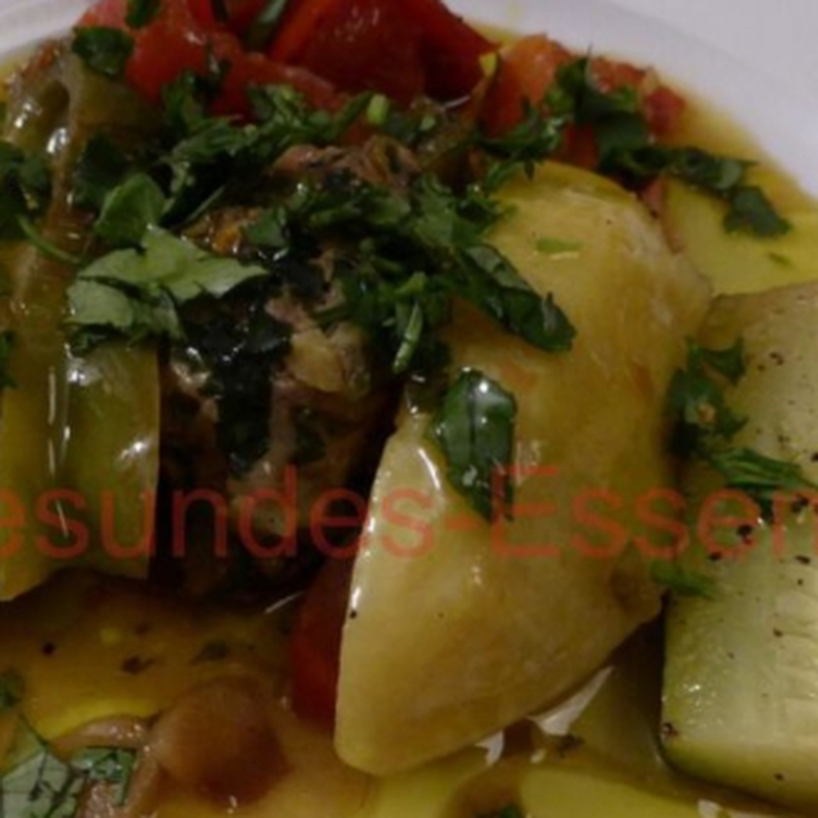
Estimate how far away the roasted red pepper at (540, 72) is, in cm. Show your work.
Edge pixels: (493, 72), (669, 134)
True span ≈ 3.4 cm
Span in pixels = √((669 - 493)² + (134 - 72)²) = 187 px
Focal length ≈ 1200 px
Distance = focal length × true span / span in pixels = 1200 × 3.4 / 187 = 21.8 cm
